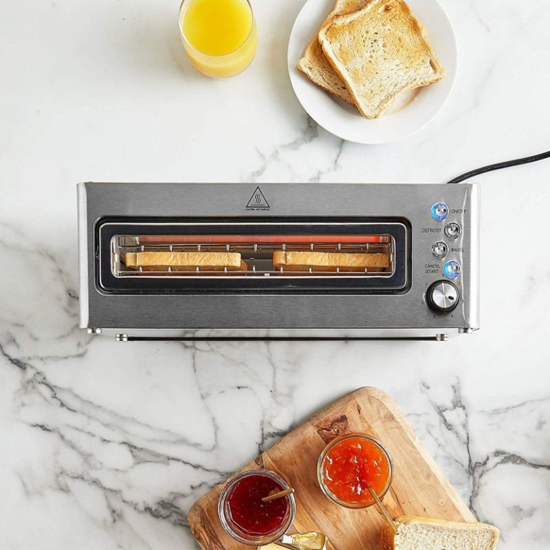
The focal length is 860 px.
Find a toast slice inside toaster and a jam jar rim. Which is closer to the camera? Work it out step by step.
Toast slice inside toaster: at (184, 261), depth: about 82.2 cm
Jam jar rim: at (253, 537), depth: about 93.6 cm
Depths: 82.2 < 93.6
Answer: toast slice inside toaster
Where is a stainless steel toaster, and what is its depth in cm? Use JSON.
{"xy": [264, 294], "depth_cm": 83.0}
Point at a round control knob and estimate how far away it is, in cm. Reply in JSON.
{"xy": [442, 296], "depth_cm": 82.5}
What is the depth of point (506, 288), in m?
1.04
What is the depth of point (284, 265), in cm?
82.5
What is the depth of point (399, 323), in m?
0.83
